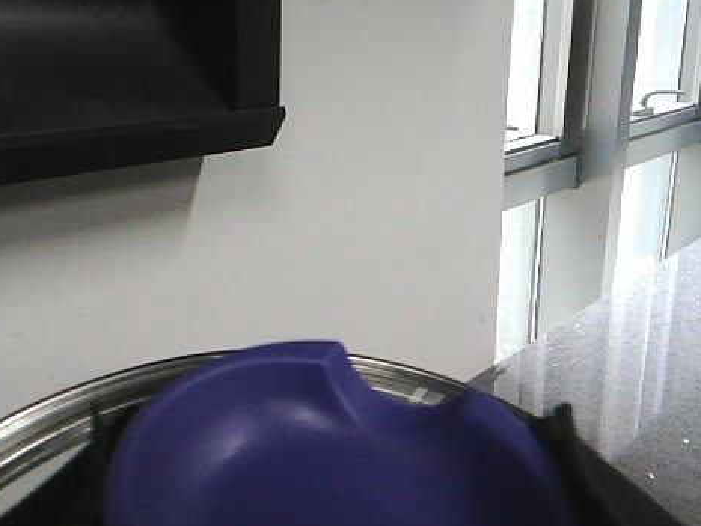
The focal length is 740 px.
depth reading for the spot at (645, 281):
1.09m
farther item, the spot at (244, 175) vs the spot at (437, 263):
the spot at (437, 263)
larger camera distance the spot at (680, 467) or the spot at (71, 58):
the spot at (680, 467)
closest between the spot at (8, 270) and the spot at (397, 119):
the spot at (8, 270)
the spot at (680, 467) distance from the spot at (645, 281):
0.48m
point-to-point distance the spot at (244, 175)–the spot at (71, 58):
0.17m
